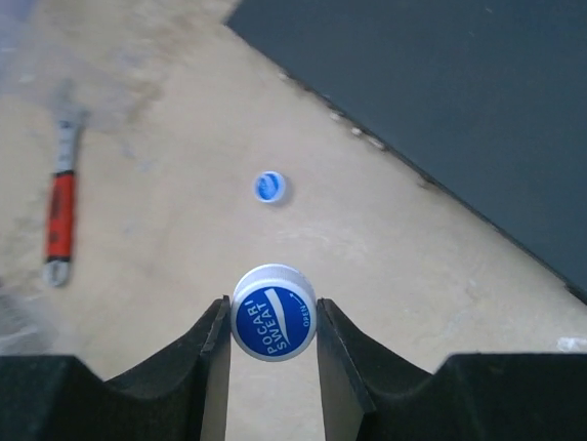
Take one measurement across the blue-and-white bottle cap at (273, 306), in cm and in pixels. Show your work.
Real size ≈ 2.9 cm
Edges: (273, 264), (273, 361)
Size in the image = 361 − 264 = 97 px
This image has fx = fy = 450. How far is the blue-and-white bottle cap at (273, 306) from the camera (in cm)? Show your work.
Depth = focal length × real size ÷ size in the image = 450 × 2.9 ÷ 97 = 13.5 cm
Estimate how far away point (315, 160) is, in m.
0.400
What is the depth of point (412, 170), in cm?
36.1
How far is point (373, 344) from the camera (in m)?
0.095
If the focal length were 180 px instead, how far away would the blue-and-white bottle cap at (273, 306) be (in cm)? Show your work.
Depth = focal length × real size ÷ size in the image = 180 × 2.9 ÷ 97 = 5.4 cm
